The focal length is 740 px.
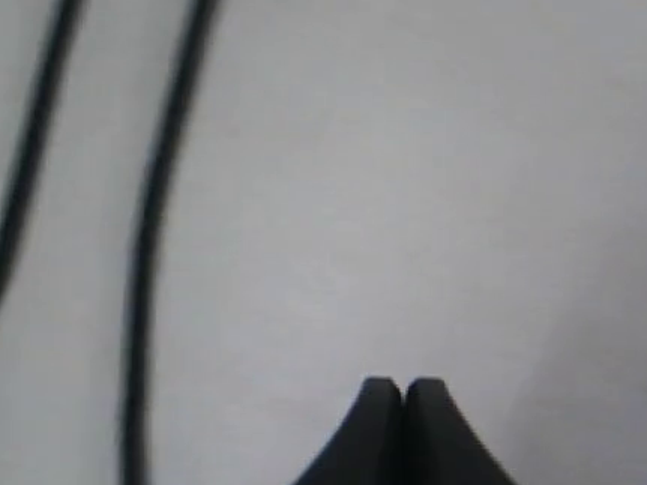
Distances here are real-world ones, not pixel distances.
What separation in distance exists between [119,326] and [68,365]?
0.073 feet

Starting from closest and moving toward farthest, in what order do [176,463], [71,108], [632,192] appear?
[632,192], [176,463], [71,108]

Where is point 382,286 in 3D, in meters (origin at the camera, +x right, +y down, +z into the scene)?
(0.019, 0.014, 0.243)

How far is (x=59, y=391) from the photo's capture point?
262 millimetres

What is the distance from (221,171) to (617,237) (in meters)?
0.134

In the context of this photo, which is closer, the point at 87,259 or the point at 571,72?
the point at 571,72

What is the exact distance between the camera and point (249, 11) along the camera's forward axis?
265 mm

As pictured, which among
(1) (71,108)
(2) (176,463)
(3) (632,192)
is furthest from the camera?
(1) (71,108)

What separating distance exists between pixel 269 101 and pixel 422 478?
7.51 inches

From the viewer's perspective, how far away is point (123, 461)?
254 millimetres

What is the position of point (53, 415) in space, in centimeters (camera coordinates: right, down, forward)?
(-9.1, 5.9, 26.2)

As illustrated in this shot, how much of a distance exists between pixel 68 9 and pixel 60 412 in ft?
0.468

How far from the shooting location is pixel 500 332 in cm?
23.2

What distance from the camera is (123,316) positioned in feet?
0.855

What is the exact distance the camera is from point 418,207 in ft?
0.798

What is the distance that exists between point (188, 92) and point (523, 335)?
14.2 centimetres

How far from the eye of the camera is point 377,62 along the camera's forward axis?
253 millimetres

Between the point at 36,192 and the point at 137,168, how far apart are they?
0.124 ft

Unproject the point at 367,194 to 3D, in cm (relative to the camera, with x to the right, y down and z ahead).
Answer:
(1.5, -1.6, 24.8)

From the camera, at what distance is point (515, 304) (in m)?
0.232

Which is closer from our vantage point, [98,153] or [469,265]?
[469,265]

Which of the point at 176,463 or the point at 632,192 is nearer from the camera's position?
the point at 632,192

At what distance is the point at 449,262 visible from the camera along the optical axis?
23.9 centimetres
